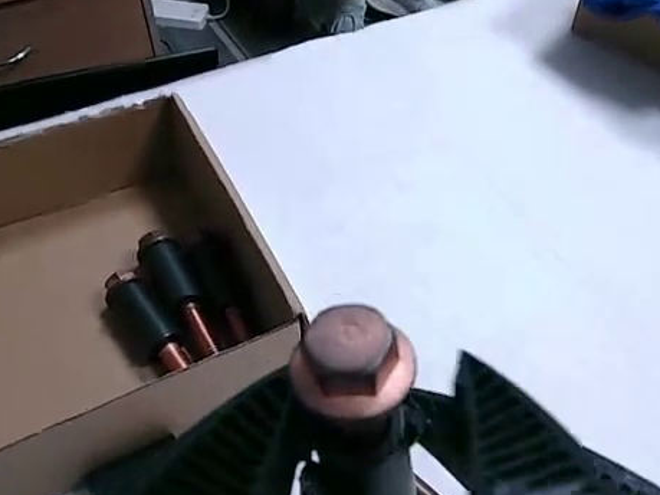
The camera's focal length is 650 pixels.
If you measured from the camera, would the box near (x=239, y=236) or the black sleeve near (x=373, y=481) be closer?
the black sleeve
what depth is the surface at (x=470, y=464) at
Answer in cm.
9.4 centimeters
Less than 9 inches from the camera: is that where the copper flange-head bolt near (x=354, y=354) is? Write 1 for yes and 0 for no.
1
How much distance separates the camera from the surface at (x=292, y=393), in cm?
11.1 centimeters
